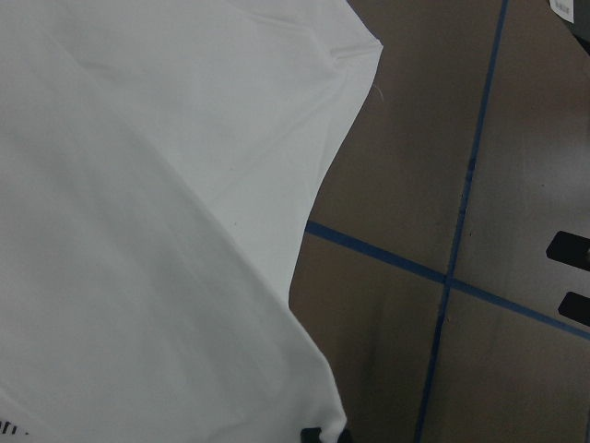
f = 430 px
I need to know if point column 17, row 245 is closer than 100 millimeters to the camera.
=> No.
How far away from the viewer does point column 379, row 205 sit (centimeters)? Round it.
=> Around 39 centimeters.
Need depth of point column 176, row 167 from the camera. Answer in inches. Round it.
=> Around 11 inches.
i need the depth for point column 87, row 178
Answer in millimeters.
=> Around 241 millimeters.
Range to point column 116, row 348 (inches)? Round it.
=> Around 10 inches.
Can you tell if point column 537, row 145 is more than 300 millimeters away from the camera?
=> Yes.
